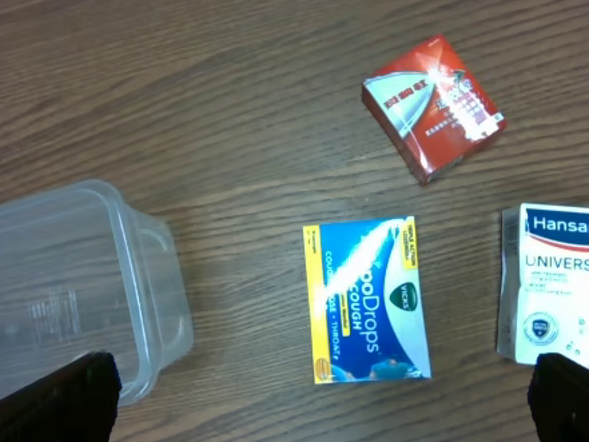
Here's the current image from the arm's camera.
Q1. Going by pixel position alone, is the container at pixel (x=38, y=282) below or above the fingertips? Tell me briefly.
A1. The container at pixel (x=38, y=282) appears above the fingertips in the image.

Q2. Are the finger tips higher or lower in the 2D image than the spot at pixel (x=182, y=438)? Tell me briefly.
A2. In the 2D image, the finger tips appear higher than the spot at pixel (x=182, y=438).

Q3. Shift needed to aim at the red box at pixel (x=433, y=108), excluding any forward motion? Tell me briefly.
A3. Approximately 8 cm to the right and 1 cm up.

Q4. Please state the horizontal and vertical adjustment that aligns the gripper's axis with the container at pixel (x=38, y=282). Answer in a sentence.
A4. In the tool frame, pointing the fingers straight at the container at pixel (x=38, y=282) calls for a shift of 24 cm to the left and 13 cm down.

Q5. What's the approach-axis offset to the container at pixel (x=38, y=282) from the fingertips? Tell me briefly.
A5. Something like 23 cm.

